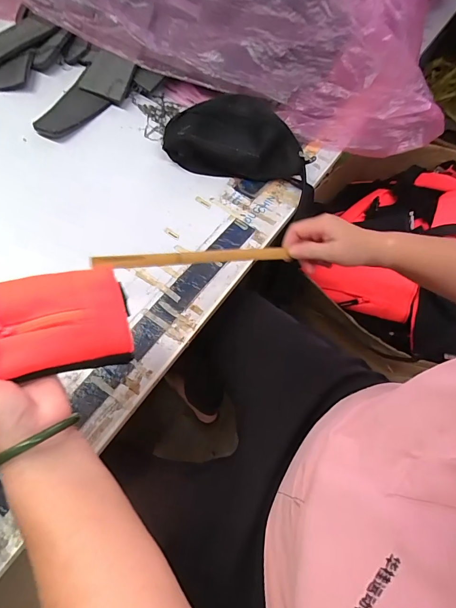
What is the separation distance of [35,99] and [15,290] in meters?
0.588

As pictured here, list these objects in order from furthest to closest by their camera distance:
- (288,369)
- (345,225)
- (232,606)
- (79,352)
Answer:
(288,369), (345,225), (232,606), (79,352)

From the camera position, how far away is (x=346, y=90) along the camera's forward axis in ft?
2.028

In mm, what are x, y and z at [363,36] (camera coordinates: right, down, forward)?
(235, -466, 605)

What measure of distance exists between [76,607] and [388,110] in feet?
2.481

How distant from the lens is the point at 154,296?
50.9 centimetres

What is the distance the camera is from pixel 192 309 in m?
0.503

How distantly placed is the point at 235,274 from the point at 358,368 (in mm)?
229

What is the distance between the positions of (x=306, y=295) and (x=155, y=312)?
12.99 inches

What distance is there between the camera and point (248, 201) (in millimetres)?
600

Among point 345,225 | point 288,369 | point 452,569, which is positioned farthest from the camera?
point 288,369

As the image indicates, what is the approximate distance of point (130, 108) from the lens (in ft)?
2.272

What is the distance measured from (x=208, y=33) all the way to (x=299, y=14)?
175 millimetres

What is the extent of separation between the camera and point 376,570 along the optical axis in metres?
0.198

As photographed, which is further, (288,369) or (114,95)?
(114,95)

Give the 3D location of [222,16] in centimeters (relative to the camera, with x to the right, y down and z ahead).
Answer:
(-1.1, -58.3, 69.7)

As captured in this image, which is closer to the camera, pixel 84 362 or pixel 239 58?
pixel 84 362

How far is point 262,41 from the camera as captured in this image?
0.650 meters

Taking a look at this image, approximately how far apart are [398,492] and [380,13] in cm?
83.0

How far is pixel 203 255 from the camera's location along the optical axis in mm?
410

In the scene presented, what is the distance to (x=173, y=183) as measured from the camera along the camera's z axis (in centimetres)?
60.8

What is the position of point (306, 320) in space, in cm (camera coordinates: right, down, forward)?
(15.7, 3.1, 71.2)
